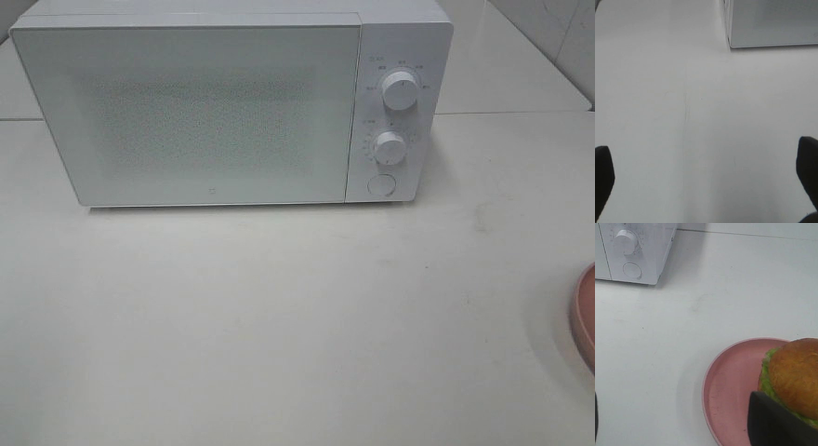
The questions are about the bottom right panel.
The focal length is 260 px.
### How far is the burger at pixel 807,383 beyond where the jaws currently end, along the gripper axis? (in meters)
Around 0.122 metres.

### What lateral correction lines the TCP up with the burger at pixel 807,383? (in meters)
0.131 metres right.

